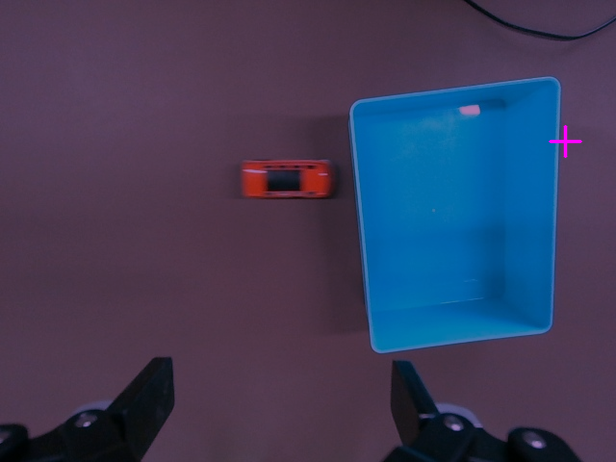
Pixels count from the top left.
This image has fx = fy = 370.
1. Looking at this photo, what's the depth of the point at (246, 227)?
Estimated at 0.553 metres.
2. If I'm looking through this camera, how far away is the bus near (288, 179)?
Roughly 0.487 metres from the viewpoint.
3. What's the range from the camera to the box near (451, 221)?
The camera is 0.554 metres from the box near (451, 221).
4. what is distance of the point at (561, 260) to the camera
Somewhere near 0.574 metres.
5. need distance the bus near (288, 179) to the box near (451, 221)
~0.254 metres
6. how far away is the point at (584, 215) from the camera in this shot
0.558 metres, roughly.
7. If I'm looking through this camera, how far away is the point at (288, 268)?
Roughly 0.568 metres.
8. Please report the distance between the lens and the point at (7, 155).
Its depth is about 0.522 metres.
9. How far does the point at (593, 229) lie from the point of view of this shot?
0.564 metres from the camera.
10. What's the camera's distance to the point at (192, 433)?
I'd estimate 0.631 metres.
